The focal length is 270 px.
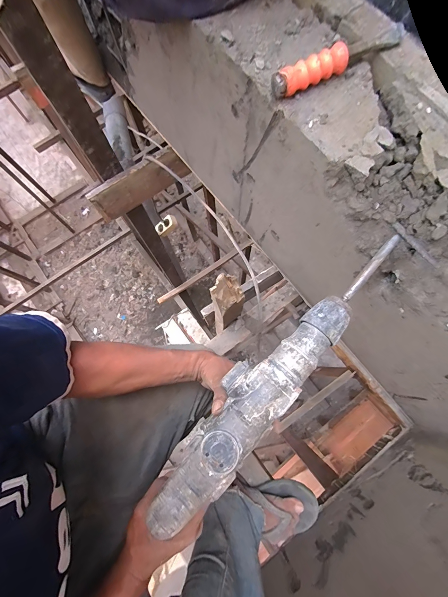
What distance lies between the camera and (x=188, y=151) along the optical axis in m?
0.75

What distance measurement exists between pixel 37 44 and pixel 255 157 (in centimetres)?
42.8

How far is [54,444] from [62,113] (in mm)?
666

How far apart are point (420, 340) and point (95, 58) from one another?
1114 millimetres

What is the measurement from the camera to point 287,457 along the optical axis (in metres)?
1.66

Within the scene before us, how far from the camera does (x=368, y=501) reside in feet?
1.78

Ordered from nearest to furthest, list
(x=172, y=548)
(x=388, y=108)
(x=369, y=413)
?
(x=172, y=548)
(x=388, y=108)
(x=369, y=413)

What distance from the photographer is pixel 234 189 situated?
2.189 feet

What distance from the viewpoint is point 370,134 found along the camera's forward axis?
0.37 m

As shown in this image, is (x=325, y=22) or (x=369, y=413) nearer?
(x=325, y=22)

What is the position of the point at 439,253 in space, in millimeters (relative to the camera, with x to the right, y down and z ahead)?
(291, -61, 370)

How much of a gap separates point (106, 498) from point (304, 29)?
0.74m

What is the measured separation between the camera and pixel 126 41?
652 millimetres

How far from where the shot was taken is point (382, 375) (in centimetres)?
63.4

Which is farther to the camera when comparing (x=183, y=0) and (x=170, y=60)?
(x=170, y=60)

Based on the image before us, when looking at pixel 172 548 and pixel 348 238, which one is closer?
pixel 172 548

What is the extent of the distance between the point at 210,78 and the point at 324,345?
0.48m

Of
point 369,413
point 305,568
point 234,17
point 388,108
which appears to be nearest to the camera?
point 388,108

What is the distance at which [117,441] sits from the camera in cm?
43.3

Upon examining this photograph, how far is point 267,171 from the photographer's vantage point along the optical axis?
500mm

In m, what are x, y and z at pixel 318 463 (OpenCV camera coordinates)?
(0.403, 0.699, 1.166)

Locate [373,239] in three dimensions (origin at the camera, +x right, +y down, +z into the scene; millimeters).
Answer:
(225, -89, 412)

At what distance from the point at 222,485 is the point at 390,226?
412 mm
